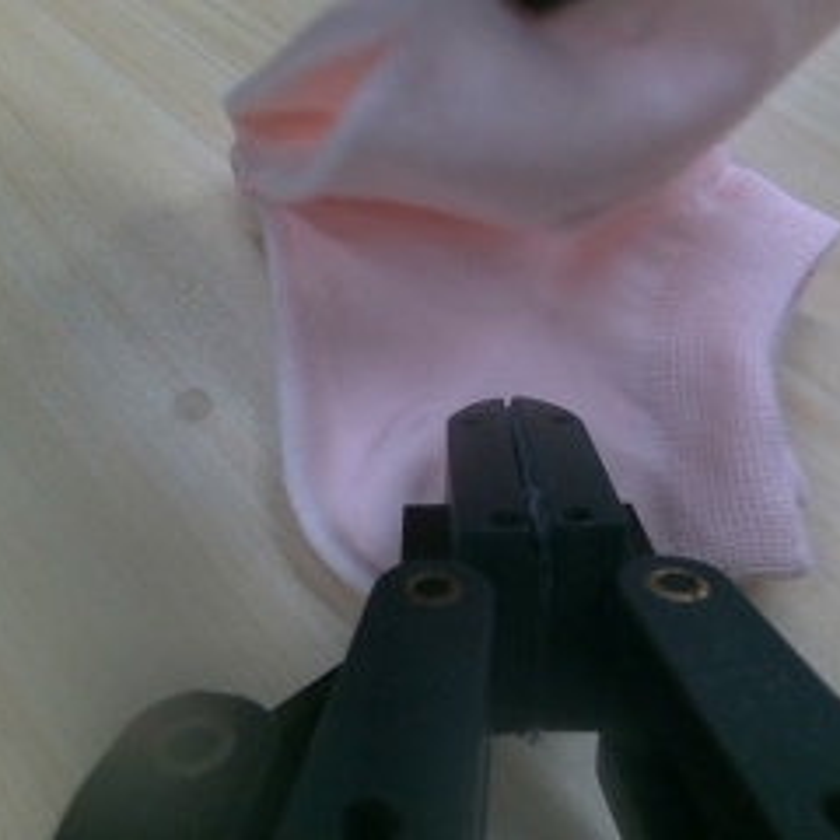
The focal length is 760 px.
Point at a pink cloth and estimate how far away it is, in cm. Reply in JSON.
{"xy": [526, 243], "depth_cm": 12.4}
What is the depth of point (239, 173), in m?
0.151
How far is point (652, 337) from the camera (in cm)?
10.7
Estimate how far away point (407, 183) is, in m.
0.115
